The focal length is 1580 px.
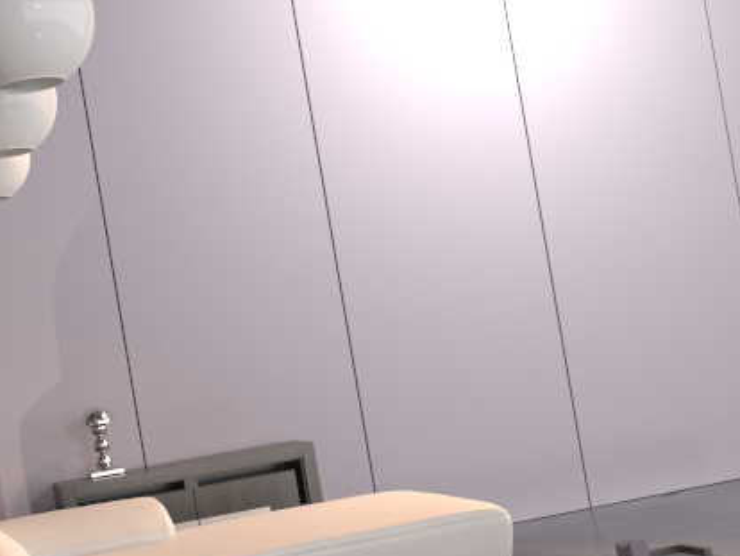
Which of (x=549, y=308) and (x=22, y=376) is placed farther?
(x=549, y=308)

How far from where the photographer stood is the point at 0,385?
21.8 feet

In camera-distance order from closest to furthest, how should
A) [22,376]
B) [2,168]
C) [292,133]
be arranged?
[2,168] → [22,376] → [292,133]

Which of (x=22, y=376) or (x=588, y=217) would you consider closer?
(x=22, y=376)

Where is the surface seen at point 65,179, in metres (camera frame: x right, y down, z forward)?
(-1.32, -0.43, 6.79)

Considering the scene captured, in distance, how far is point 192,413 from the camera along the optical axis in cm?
686

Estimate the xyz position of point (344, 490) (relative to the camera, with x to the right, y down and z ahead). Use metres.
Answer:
(-0.12, 0.95, 7.03)

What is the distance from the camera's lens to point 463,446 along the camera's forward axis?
7206 millimetres

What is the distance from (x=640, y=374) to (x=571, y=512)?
0.72m

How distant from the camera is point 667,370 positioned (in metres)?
7.52

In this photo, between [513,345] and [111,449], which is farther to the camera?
[513,345]

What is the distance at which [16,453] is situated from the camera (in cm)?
663

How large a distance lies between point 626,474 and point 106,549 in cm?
319

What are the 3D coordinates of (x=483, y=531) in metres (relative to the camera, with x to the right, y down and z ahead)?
(0.33, 0.74, 4.64)

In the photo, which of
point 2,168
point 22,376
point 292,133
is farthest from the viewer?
point 292,133

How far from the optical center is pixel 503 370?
7287 millimetres

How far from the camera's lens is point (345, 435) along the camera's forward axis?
7.05m

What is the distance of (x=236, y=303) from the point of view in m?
6.96

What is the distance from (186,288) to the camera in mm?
6906

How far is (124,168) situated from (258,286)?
78cm

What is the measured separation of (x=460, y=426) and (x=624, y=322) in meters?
0.94

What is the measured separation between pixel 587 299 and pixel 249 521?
2759mm

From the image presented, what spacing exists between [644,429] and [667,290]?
662 millimetres
